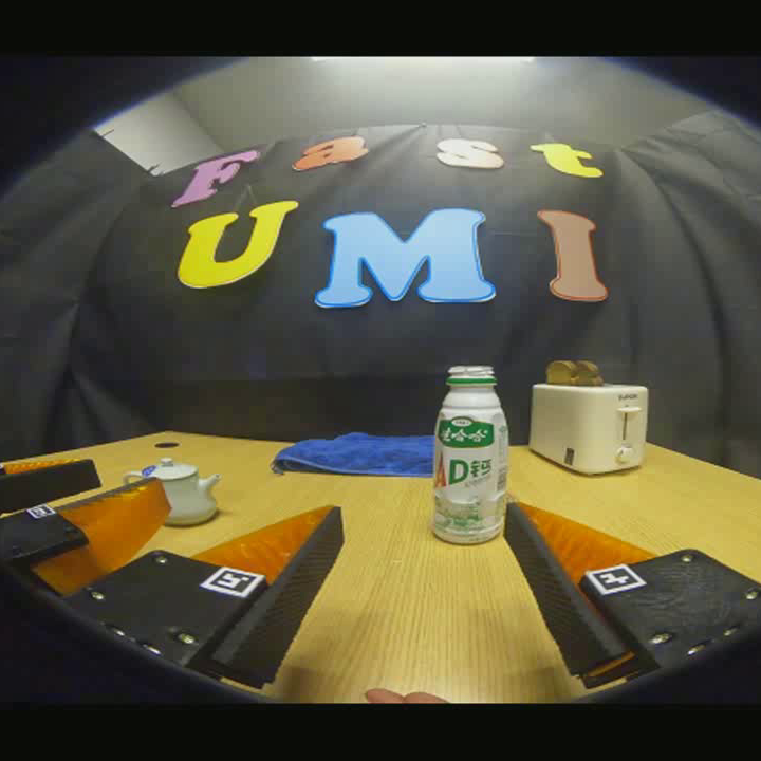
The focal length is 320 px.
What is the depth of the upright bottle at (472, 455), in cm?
27.7
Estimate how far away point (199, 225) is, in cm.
59.1
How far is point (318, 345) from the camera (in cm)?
65.5
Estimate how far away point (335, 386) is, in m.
0.665
